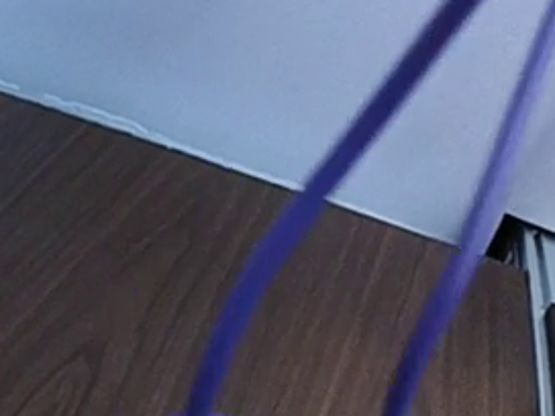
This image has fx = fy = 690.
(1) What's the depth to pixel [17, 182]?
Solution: 0.491m.
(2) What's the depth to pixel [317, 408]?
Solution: 0.386m.
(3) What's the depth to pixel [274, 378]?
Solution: 0.399m.
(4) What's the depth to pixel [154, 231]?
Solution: 0.485m.
